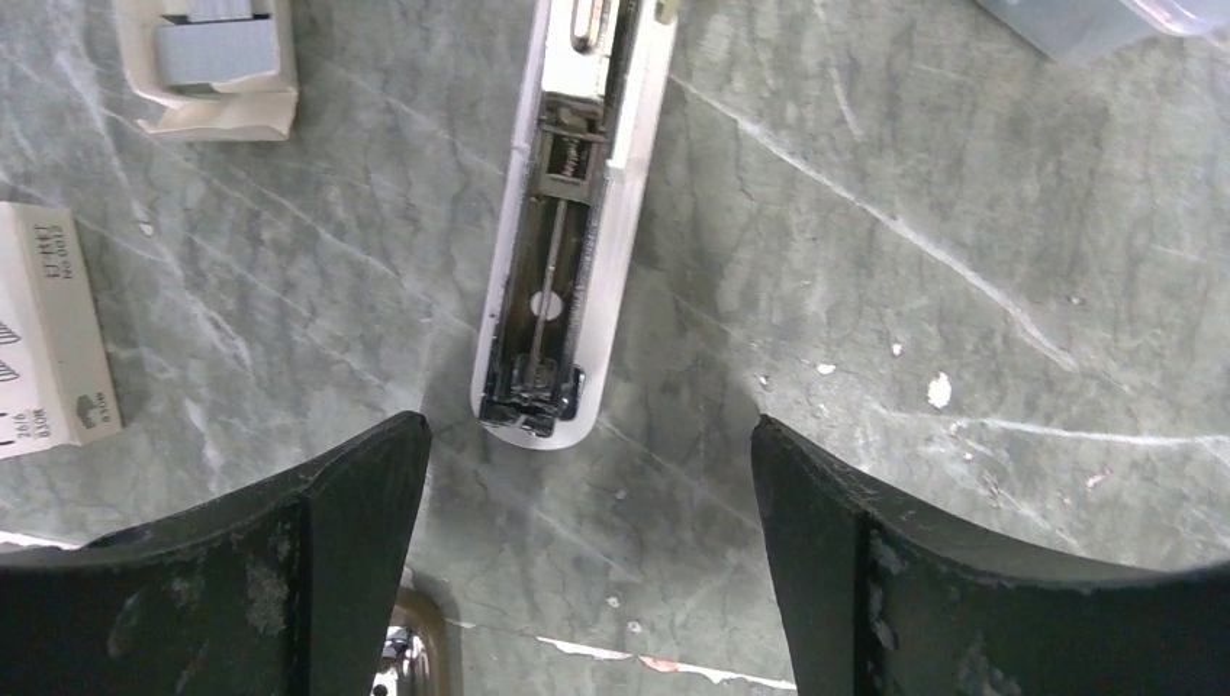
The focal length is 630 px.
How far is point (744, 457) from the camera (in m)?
0.155
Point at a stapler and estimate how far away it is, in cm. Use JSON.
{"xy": [604, 39], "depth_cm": 10.7}
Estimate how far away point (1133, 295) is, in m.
0.148
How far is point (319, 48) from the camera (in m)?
0.142
